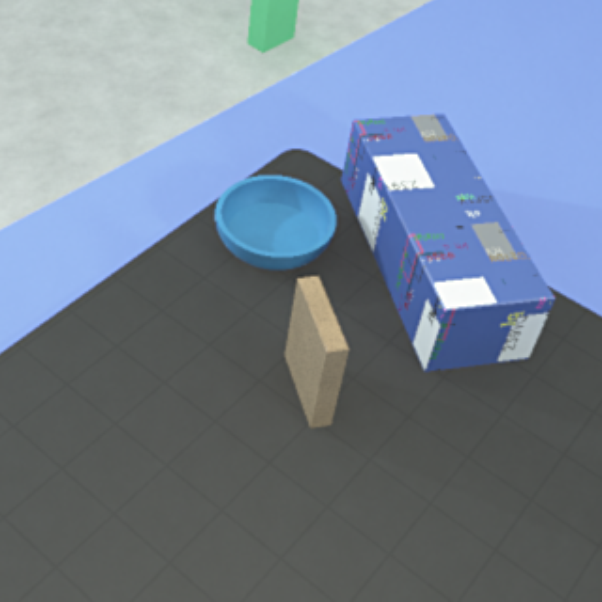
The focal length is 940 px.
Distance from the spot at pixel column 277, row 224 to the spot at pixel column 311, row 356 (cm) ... 11.8
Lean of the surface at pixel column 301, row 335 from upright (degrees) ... 0
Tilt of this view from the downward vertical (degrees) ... 43
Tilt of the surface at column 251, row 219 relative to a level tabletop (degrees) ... 0
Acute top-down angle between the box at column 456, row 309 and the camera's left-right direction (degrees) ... 76
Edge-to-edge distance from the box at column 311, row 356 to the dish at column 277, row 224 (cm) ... 4.7
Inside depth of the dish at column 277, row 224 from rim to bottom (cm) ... 1.4
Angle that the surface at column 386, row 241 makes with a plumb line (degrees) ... 0
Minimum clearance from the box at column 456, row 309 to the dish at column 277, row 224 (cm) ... 1.9
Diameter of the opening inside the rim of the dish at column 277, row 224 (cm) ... 5.7
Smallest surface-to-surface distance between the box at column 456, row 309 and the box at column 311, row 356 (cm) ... 5.3
